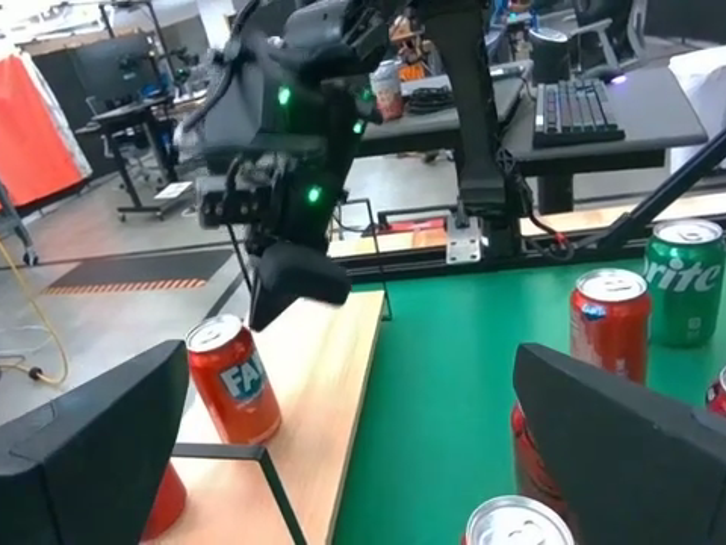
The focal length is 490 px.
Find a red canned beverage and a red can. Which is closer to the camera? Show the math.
Red canned beverage: pixel (510, 520), depth ~ 27.3 cm
Red can: pixel (229, 373), depth ~ 42.9 cm
Comparison: 27.3 < 42.9
Answer: red canned beverage
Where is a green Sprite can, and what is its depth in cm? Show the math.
Pixel: (685, 256)
Edges: (685, 220), (685, 345)
Size in pixels = 345 - 220 = 125 px
True size ~ 13.1 cm
Depth = focal length * true size / size in pixels = 490 * 13.1 / 125 = 51.4 cm
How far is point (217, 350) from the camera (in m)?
0.42
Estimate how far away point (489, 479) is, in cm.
43.7
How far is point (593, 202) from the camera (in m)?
2.39
